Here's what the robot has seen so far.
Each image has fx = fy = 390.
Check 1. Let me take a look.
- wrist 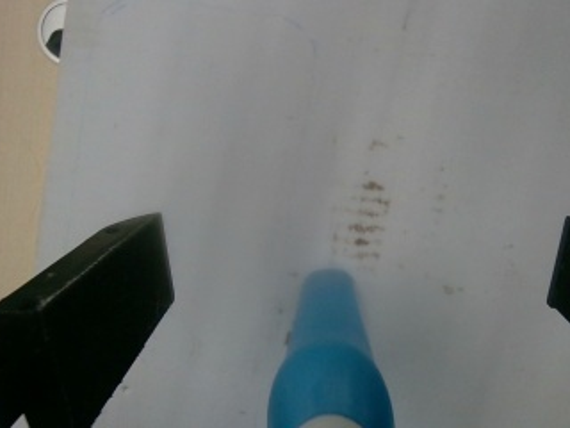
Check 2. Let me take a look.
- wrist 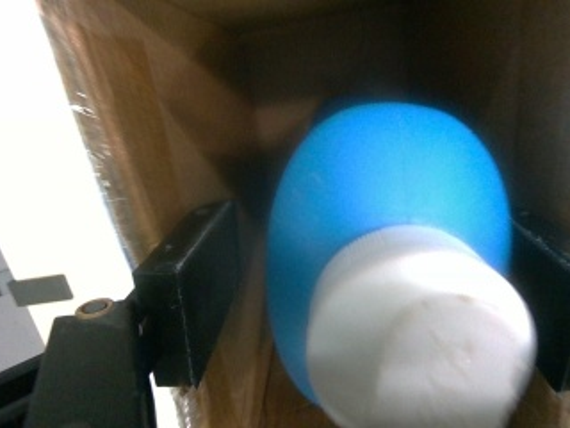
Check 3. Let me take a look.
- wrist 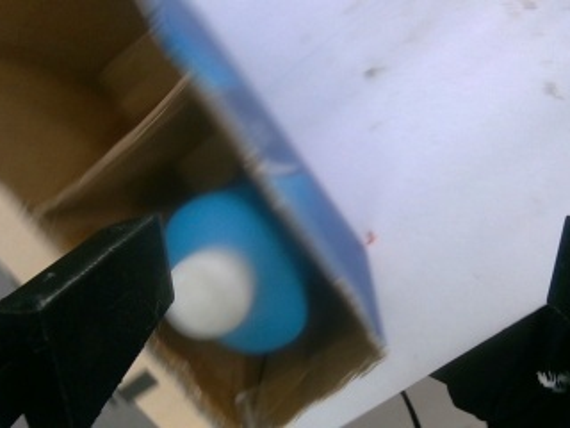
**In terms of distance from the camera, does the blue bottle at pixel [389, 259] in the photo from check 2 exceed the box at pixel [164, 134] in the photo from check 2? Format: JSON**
{"result": false}

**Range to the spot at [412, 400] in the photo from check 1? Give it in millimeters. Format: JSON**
{"result_mm": 309}

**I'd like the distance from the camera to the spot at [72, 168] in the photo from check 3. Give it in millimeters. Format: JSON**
{"result_mm": 229}

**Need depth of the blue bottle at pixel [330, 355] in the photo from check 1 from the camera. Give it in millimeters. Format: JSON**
{"result_mm": 159}

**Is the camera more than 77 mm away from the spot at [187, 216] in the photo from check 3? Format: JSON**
{"result": true}

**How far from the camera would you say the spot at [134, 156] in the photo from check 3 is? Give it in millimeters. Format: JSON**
{"result_mm": 196}

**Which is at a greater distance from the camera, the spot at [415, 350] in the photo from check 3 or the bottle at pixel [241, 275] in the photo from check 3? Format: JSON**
{"result": "spot at [415, 350] in the photo from check 3"}

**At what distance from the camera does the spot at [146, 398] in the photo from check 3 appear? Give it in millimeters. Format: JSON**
{"result_mm": 429}

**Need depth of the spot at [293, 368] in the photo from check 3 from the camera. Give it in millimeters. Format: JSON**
{"result_mm": 236}

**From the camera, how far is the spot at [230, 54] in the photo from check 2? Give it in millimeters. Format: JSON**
{"result_mm": 189}

